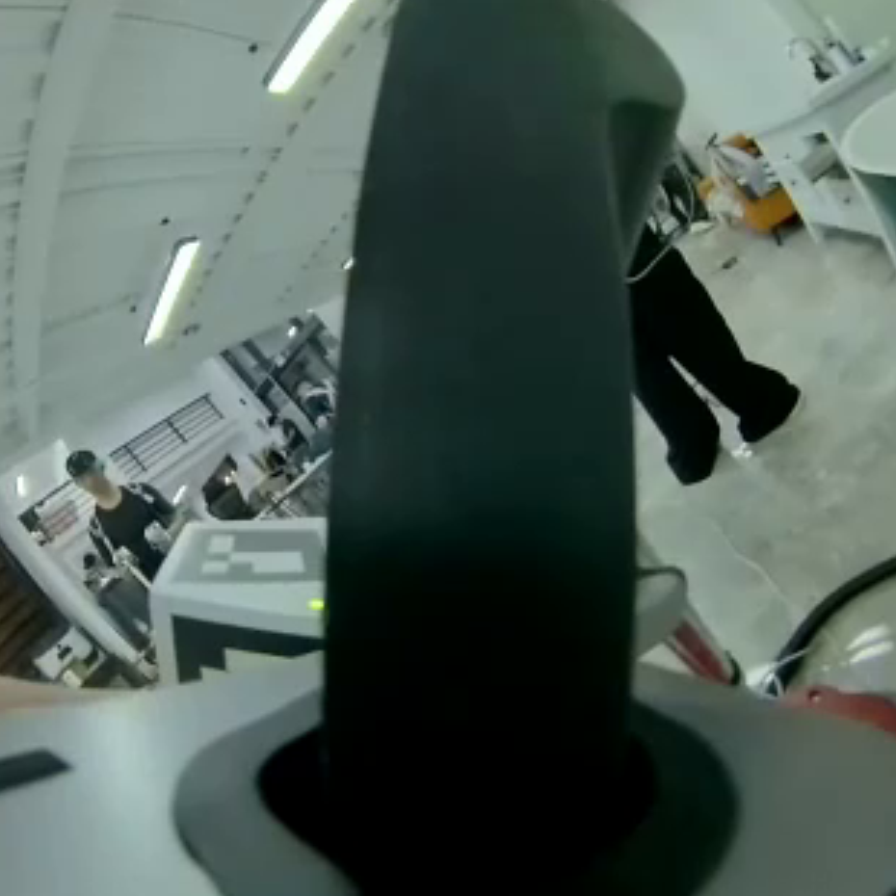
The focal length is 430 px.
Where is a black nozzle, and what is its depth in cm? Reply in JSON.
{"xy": [481, 388], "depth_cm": 7.8}
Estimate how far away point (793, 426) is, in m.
1.24
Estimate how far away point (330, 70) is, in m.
2.48
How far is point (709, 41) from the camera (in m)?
2.34
